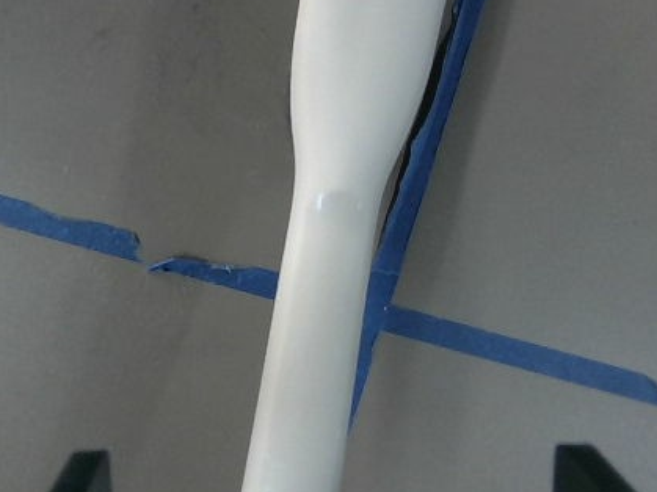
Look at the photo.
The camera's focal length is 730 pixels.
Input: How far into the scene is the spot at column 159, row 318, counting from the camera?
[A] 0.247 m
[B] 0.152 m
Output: [A]
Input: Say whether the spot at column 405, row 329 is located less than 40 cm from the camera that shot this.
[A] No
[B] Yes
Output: [B]
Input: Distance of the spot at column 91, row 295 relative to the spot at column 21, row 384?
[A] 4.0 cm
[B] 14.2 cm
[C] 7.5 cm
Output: [A]
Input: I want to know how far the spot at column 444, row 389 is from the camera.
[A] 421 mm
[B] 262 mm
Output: [B]
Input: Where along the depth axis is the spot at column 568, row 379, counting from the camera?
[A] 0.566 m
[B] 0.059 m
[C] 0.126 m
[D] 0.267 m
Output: [D]
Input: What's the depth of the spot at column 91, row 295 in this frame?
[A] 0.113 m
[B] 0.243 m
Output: [B]
